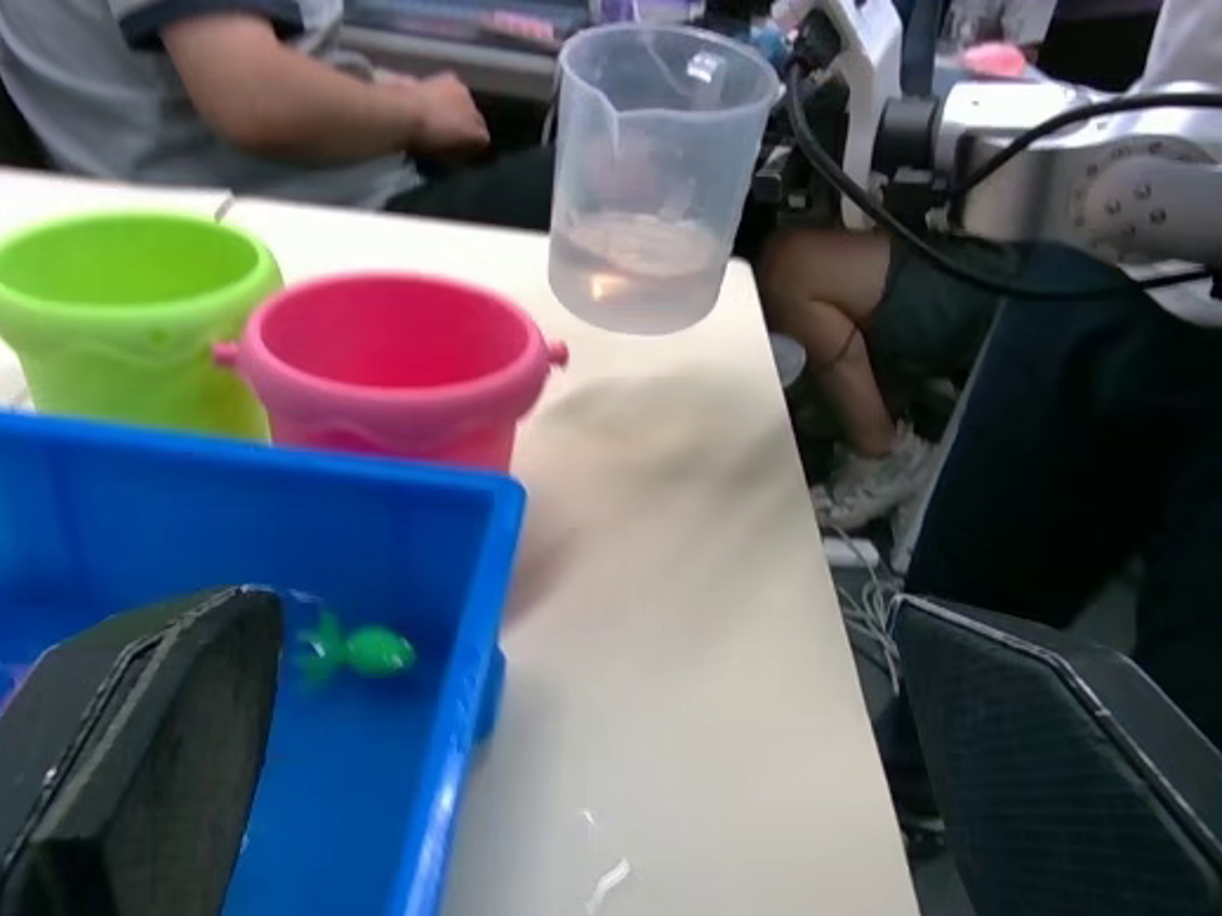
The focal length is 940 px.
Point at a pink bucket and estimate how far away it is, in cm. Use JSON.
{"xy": [326, 352], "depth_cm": 37.7}
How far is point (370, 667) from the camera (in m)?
0.305
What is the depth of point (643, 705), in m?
0.338
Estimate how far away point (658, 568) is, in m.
0.403
